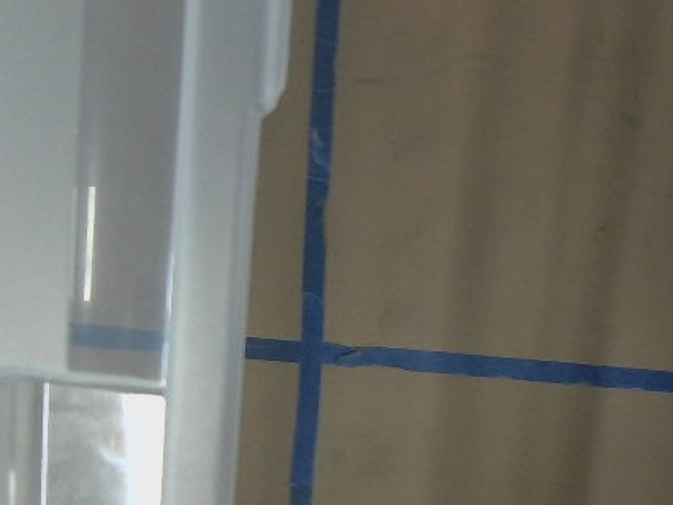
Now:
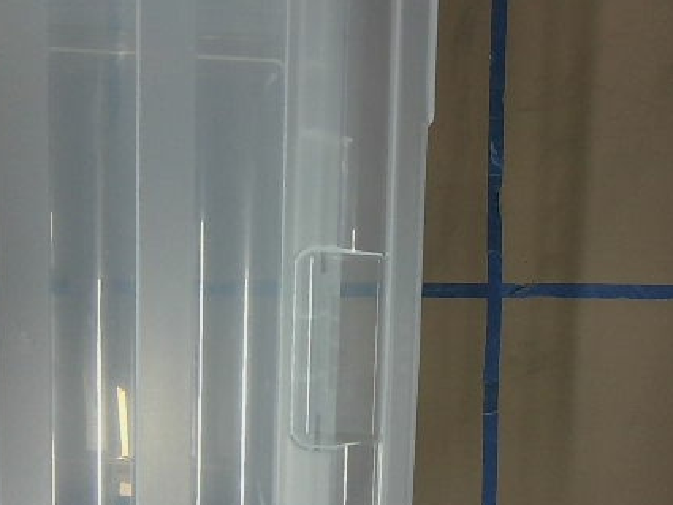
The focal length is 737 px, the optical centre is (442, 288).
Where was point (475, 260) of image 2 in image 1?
[283, 305]
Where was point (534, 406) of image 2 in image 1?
out of view
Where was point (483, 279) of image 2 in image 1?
[295, 334]
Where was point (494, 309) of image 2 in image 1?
[310, 380]
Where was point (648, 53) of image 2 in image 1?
[565, 8]
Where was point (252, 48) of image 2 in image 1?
out of view
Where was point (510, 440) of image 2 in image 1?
out of view
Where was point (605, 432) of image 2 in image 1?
out of view
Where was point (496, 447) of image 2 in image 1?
out of view
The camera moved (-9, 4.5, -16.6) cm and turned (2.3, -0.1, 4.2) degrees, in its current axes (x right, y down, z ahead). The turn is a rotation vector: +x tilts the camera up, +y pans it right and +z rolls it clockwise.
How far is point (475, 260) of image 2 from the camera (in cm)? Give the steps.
In image 1: (283, 305)
Lens distortion: small
With the camera's turn undone = (283, 305) rotated by (-2.3, 0.1, -4.2) degrees = (287, 346)
Parallax in x = 287 − 475 = -188 px
Pixels from centre = 287 − 442 = -155 px
Depth = (focal length × move right − pixels from centre × move ahead) ÷ parallax = (737 × (-9) − (-155) × (-16.6)) ÷ (-188) = (-6633 − 2573) ÷ (-188) = -9206 ÷ (-188) = 49.0 cm
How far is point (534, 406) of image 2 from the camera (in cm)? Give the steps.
In image 1: out of view, so can't triangulate
Estimated depth ≈ 50.2 cm
